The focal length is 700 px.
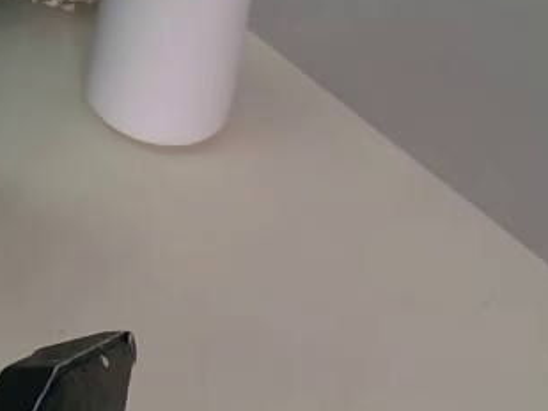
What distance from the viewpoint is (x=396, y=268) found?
39.6cm

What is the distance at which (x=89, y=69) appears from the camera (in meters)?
0.388

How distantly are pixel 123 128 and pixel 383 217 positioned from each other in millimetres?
158

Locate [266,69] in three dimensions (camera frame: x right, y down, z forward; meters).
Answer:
(-0.004, -0.088, 0.475)

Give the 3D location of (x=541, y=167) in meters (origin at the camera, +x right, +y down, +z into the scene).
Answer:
(0.192, -0.027, 0.505)

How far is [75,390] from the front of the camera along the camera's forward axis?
7.8cm

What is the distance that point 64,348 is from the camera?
96mm

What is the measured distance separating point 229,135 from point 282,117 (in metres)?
0.044

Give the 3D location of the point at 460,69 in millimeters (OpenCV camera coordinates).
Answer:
(143, -104, 551)

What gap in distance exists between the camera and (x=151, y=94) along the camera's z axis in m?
0.372

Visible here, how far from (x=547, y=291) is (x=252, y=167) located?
0.639 feet

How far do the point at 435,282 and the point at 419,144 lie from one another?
0.380 feet

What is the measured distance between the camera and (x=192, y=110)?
1.266ft

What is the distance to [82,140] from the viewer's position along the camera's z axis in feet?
1.256

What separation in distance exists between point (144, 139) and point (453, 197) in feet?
0.651

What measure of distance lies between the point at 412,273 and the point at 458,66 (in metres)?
0.224

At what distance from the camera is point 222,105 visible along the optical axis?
0.404 metres

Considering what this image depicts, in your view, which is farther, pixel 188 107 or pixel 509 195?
pixel 509 195

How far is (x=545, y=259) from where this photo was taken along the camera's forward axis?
17.40 inches
